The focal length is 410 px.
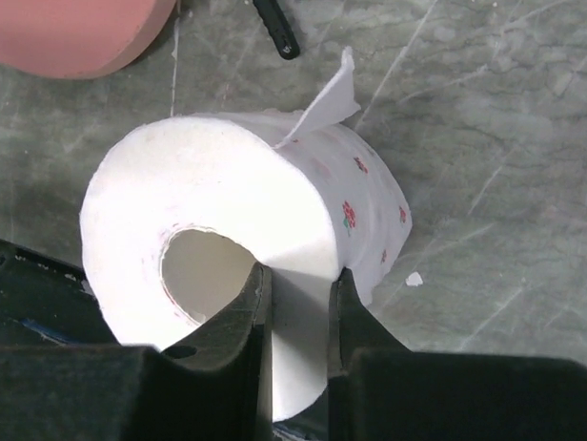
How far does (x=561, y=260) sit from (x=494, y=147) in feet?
0.231

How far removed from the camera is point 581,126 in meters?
0.189

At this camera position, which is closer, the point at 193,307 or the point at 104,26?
the point at 193,307

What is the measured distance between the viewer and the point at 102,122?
11.42 inches

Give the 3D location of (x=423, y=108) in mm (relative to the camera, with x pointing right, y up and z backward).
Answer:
(69, 59, -214)

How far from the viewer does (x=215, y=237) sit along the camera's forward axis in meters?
0.154

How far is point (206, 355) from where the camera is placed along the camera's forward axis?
0.072 meters

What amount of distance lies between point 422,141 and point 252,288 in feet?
0.469

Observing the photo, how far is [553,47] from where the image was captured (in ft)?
0.608

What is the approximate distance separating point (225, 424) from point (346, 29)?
0.203 m

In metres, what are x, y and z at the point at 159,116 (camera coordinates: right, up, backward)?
(-0.086, 0.067, -0.273)

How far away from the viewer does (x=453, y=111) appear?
209mm

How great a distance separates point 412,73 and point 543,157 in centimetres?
7.9

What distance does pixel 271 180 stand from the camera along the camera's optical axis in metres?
0.128

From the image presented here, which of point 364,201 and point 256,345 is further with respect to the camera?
point 364,201

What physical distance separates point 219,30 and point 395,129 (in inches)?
4.61

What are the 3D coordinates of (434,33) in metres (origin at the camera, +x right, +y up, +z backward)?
(0.071, 0.094, -0.202)

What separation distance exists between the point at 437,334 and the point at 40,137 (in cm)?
30.9

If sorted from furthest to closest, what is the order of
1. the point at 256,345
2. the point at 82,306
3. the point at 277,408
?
the point at 82,306 > the point at 277,408 > the point at 256,345

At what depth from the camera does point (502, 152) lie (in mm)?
205

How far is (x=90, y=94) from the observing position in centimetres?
28.7

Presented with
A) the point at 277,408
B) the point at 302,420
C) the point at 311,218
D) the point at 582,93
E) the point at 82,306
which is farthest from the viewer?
the point at 82,306

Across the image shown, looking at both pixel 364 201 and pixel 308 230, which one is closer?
pixel 308 230
